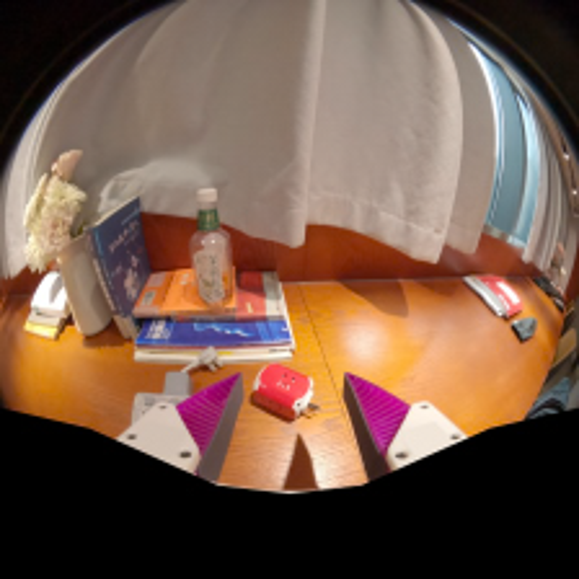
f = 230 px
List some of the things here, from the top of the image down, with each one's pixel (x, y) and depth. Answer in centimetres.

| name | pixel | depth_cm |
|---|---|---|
| blue book | [117, 244] | 29.7 |
| clear glass bottle | [210, 249] | 32.5 |
| orange book | [156, 288] | 41.8 |
| orange book | [259, 295] | 44.9 |
| orange book | [182, 298] | 40.1 |
| blue book | [161, 332] | 36.1 |
| red and white box | [283, 391] | 27.4 |

